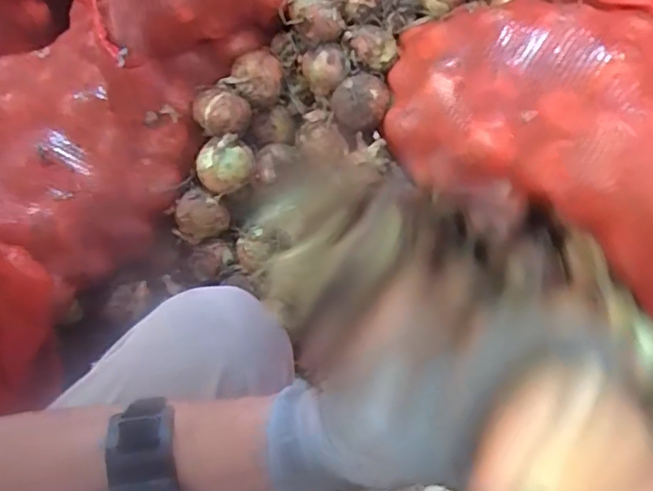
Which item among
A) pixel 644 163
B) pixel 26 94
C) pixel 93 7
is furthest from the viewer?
pixel 26 94

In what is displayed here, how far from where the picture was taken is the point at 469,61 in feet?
2.721

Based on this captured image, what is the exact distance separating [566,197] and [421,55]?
0.306 meters

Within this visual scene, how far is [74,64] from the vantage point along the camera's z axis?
97.3 centimetres

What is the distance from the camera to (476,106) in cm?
80.9

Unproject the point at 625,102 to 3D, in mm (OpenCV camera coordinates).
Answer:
(384, -184, 731)

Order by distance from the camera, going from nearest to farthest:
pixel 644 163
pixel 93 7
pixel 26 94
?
pixel 644 163
pixel 93 7
pixel 26 94

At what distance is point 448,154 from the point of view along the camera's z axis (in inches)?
33.41

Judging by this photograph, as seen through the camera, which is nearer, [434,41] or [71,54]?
[434,41]

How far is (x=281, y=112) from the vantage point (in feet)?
3.197

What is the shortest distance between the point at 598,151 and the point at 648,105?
79 mm

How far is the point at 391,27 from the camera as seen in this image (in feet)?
3.040

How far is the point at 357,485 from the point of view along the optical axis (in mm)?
301

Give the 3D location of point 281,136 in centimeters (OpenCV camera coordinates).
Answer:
(-7.9, -19.1, 99.9)

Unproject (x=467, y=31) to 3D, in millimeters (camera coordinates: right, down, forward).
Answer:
(212, -321, 855)

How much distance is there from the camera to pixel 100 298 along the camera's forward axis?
85.5 centimetres

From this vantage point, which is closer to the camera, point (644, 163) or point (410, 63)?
point (644, 163)

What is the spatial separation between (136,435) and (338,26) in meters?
0.749

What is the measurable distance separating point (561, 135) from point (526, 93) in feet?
0.253

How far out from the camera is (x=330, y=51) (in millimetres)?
915

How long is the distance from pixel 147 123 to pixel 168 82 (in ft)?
0.313

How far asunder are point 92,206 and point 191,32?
297 mm
